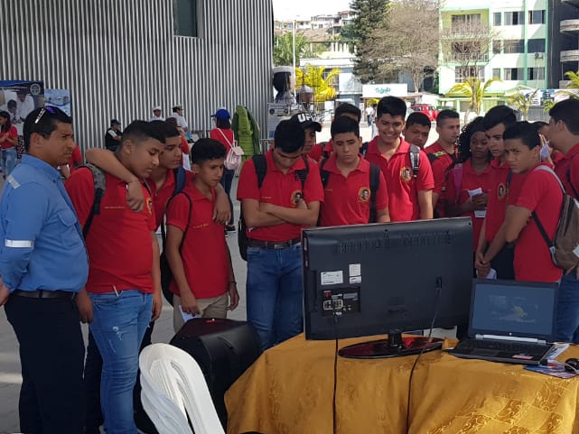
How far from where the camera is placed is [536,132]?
405 centimetres

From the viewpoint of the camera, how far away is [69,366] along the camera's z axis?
350 cm

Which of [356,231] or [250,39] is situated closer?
[356,231]

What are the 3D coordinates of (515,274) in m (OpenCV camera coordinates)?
(1.18, 0.30, 4.36)

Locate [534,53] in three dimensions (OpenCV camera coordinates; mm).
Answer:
(18152, -12195, 62155)

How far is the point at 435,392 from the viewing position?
2.98 metres

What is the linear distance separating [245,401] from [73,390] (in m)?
0.69

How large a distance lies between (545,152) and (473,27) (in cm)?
5936

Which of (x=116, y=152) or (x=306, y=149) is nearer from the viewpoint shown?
(x=116, y=152)

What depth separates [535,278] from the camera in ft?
13.6

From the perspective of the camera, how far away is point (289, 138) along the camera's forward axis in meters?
4.49

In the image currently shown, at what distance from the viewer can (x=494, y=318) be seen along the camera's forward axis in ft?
10.4

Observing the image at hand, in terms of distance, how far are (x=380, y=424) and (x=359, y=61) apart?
64.2 m

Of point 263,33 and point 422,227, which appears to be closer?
point 422,227

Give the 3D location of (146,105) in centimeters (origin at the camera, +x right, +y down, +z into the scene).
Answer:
(-331, -262, 2070)

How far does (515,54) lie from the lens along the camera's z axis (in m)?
62.8

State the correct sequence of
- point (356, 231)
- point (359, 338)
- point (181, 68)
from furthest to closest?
1. point (181, 68)
2. point (359, 338)
3. point (356, 231)

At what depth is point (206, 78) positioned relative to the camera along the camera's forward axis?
21.7 metres

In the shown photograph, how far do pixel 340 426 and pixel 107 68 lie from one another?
58.3 ft

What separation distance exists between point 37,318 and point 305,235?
1.14m

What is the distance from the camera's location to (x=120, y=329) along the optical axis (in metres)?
3.77

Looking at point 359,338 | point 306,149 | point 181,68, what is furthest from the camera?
point 181,68

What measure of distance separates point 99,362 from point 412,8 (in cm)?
6317
